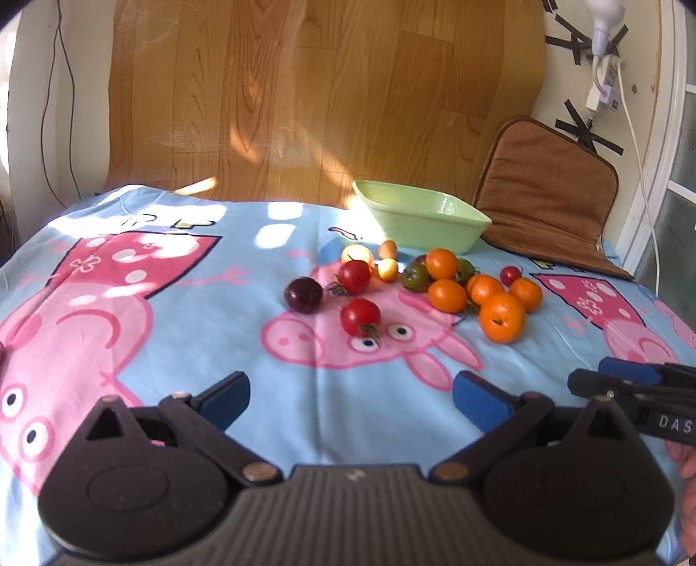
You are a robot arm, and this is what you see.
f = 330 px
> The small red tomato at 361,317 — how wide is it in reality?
3 cm
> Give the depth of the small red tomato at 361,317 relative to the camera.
23 cm
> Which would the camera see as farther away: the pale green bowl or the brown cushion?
the brown cushion
